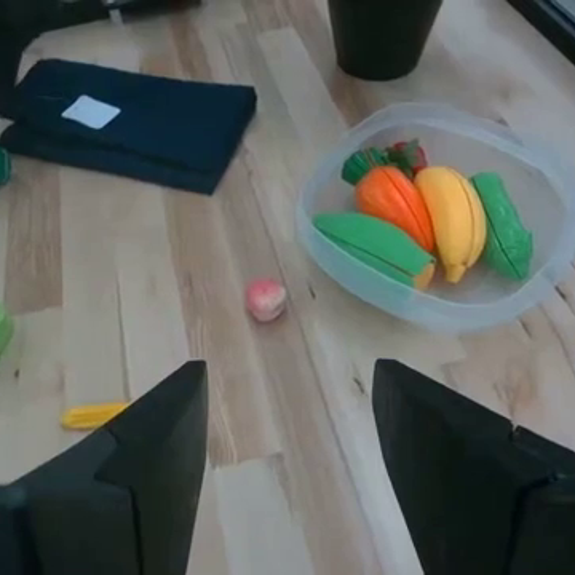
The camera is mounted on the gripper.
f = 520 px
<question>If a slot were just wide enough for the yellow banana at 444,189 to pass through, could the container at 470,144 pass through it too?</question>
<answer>No</answer>
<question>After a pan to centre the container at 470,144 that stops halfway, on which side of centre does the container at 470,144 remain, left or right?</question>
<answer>Right</answer>
